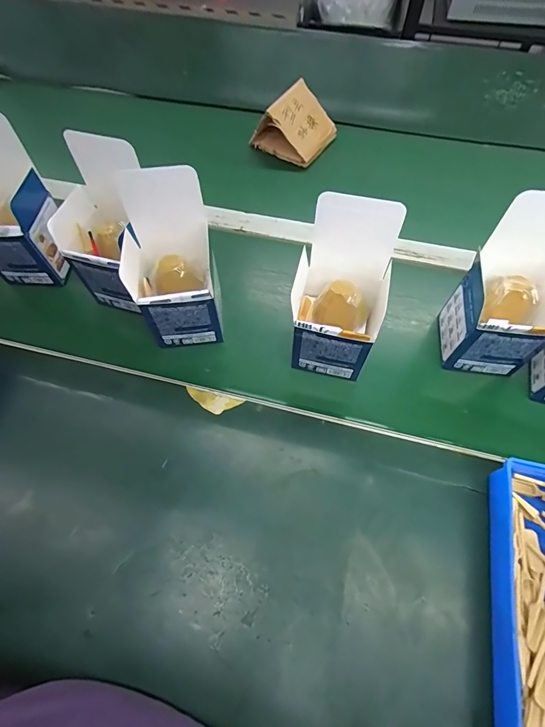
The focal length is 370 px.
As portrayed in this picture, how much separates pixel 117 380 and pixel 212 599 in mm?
254

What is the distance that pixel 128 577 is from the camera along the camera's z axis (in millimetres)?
357

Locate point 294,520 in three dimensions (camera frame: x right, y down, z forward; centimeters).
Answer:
(2.2, 15.9, 37.8)

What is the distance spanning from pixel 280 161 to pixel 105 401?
495 millimetres

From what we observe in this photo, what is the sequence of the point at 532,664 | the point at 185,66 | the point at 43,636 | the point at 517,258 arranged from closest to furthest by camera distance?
the point at 532,664, the point at 43,636, the point at 517,258, the point at 185,66

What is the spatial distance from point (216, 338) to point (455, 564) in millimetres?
349

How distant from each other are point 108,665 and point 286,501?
0.672 feet

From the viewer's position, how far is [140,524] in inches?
14.96

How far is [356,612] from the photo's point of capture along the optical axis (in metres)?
0.338

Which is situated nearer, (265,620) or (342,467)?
(265,620)

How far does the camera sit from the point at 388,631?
0.333 meters

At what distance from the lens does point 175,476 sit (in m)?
0.402

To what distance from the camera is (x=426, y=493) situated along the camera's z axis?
14.90 inches

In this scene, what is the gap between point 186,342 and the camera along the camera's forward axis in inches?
18.25

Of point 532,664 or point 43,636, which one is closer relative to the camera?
point 532,664

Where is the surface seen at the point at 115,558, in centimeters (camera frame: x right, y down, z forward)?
(-15.3, 19.0, 36.5)

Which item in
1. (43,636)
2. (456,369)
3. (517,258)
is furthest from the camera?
(456,369)

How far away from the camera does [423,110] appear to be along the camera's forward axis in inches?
27.40

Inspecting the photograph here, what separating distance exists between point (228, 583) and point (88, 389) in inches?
10.35

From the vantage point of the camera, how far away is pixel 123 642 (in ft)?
1.083

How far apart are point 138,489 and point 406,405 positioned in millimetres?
316

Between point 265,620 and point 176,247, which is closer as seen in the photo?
point 265,620

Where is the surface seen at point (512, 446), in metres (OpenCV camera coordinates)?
(0.267, 0.092, 0.416)
